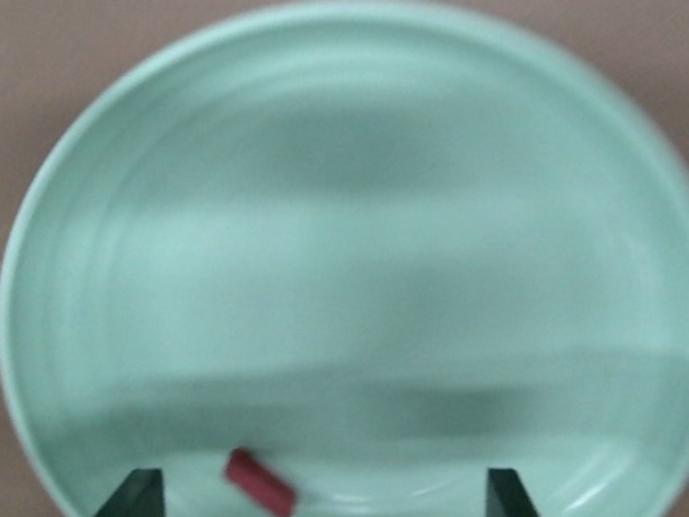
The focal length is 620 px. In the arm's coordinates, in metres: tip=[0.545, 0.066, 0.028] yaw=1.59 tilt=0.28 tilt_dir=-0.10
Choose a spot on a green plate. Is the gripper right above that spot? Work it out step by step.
Green plate: at (365, 241)
Going straight down, the gripper lands at: (335, 414)
Gap right in the image ~ 0.010 m
Gap up in the image ~ 0.057 m
Image right, in the arm's axes = (cos(yaw), sin(yaw)) = (cos(1.59), sin(1.59)) = (-0.019, 1.000)
Image up, in the arm's axes = (-sin(yaw), cos(yaw)) = (-1.000, -0.019)
Move = gap right * image right + gap up * image up = 0.010 * (-0.019, 1.000) + 0.057 * (-1.000, -0.019) = (-0.057, 0.009) m
New position = tip + move = (0.545, 0.066) + (-0.057, 0.009) = (0.488, 0.075) m
Length of the move = sqrt((-0.057)**2 + 0.009**2) = 0.058 m
Lined up (within 0.02 m)? 0.058 >= 0.02, so no
